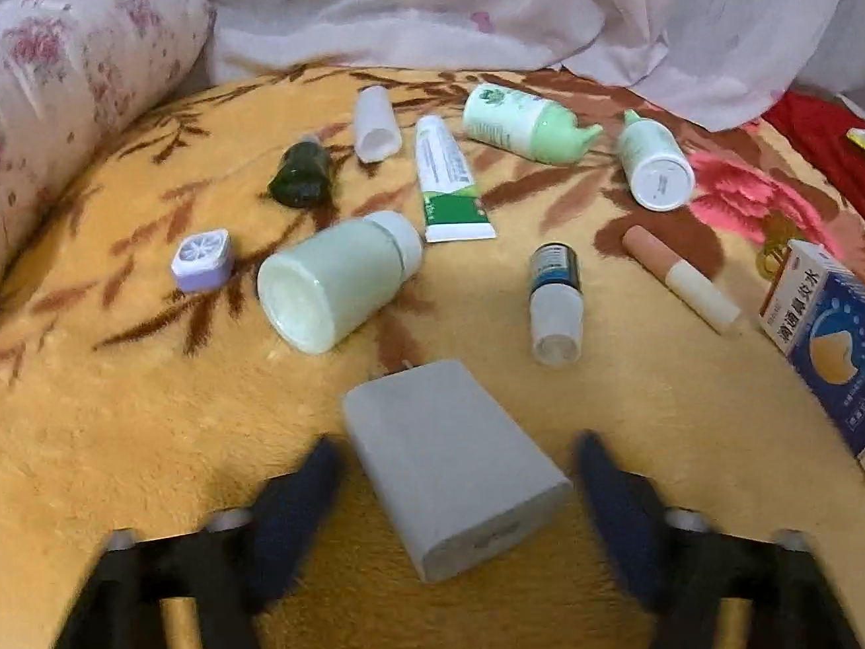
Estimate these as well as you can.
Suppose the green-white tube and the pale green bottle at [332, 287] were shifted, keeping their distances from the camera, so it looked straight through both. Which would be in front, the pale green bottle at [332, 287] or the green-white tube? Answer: the pale green bottle
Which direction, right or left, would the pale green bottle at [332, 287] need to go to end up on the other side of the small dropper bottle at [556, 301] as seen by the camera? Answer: right
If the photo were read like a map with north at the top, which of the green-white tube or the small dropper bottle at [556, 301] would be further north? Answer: the green-white tube
